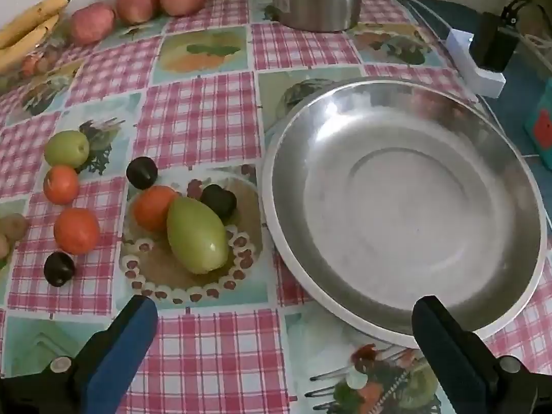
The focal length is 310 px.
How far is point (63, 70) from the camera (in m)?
0.356
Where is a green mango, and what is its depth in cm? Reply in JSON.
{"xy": [197, 236], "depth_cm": 19.2}
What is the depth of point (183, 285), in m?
0.209
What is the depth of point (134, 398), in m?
0.165
